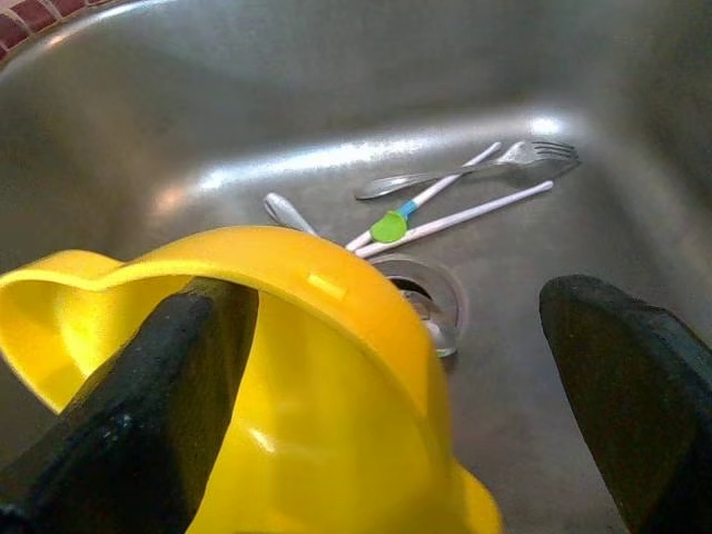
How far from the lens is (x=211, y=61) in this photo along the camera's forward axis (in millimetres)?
288

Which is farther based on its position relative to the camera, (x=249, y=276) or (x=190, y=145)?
(x=190, y=145)

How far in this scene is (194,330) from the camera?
0.229 feet

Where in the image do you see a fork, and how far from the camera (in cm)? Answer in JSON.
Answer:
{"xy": [467, 168], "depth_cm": 34.6}

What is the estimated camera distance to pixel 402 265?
0.311m

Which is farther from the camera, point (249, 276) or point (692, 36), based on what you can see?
point (692, 36)

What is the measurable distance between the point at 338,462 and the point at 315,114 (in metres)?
0.253

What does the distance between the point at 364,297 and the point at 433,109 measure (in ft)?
0.905

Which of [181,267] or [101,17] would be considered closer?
[181,267]

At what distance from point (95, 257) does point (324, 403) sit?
7.9 cm

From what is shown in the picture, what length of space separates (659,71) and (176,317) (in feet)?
1.068

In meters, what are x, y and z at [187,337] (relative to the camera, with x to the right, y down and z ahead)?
(-0.026, 0.012, 0.068)

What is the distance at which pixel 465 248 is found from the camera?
318mm

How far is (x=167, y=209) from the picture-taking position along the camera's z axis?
339mm

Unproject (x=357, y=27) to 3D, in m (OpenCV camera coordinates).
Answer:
(0.001, -0.147, 0.279)

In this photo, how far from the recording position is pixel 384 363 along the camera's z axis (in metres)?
0.081

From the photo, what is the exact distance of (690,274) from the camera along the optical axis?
27.1 cm

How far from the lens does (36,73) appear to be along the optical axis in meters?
0.252

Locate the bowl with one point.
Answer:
(335, 367)
